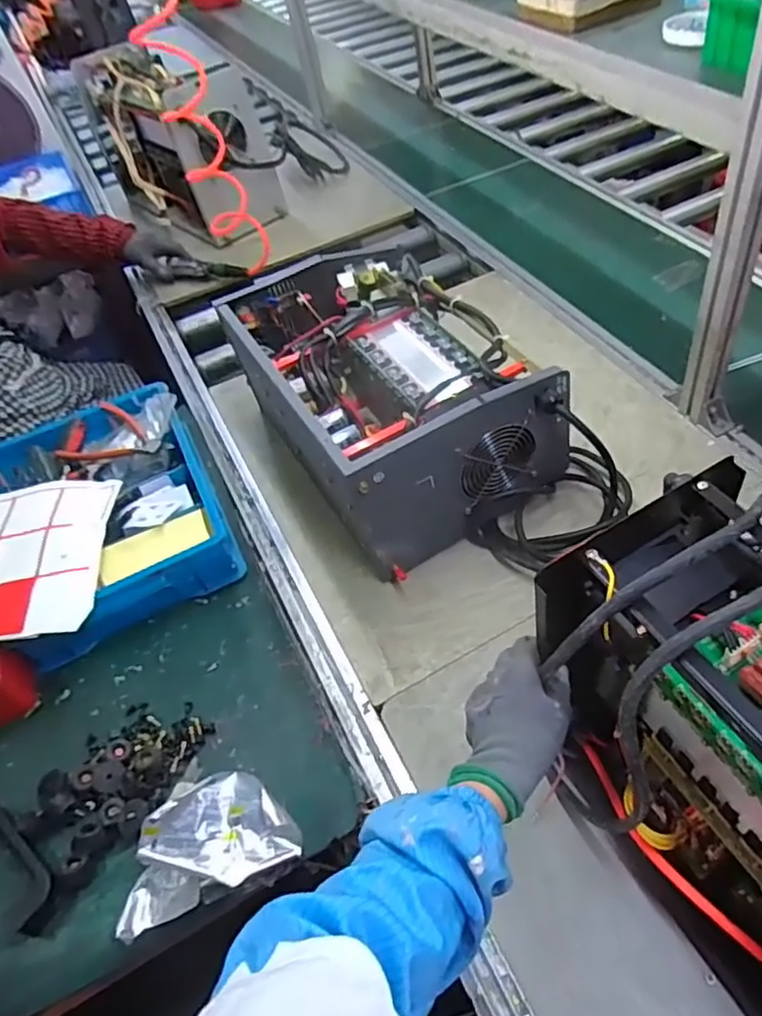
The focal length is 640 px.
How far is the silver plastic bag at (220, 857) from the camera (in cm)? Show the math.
Edge pixels: (115, 932), (301, 837)
Physical size ≈ 19.6 cm
Size in pixels = √((301 − 115)² + (932 − 837)²) = 209 px
Depth = focal length × physical size ÷ size in pixels = 640 × 19.6 ÷ 209 = 60.0 cm
